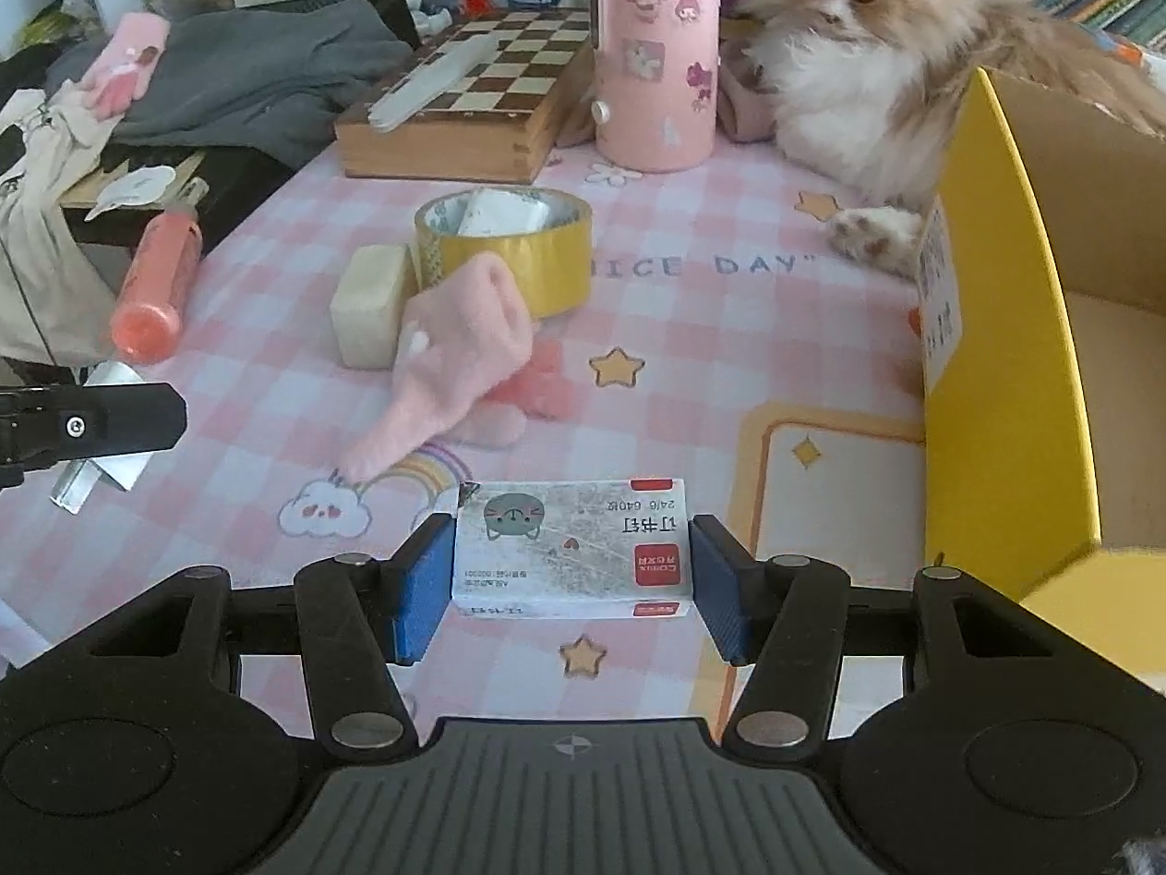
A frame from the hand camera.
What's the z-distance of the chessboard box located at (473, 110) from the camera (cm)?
44.4 cm
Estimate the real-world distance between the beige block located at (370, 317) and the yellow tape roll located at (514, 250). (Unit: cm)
7.4 cm
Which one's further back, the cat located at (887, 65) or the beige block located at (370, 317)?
the cat
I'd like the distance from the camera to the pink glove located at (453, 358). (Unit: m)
0.286 m
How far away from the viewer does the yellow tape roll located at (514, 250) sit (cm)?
31.7 cm
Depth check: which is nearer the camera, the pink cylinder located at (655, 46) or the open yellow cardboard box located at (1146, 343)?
the open yellow cardboard box
